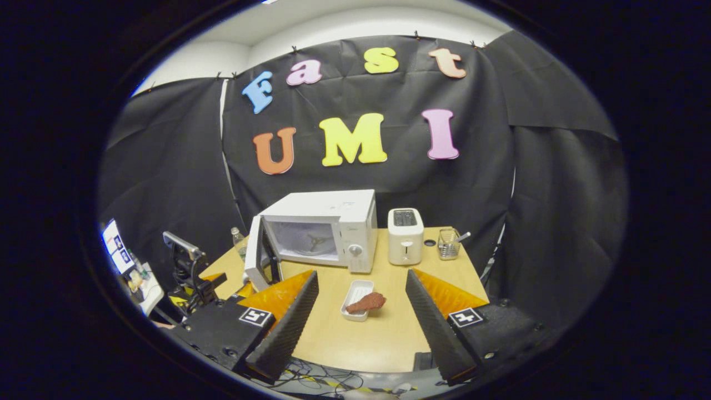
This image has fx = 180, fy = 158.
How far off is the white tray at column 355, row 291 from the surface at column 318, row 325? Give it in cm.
17

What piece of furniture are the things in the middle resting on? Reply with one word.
Table

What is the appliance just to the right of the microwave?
A white toaster

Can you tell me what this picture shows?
A fisheye view from a gripper shows a table with an open white microwave, a white toaster and a small white tray holding a brown item, in front of black curtains with colorful letters reading "Fast UMI".

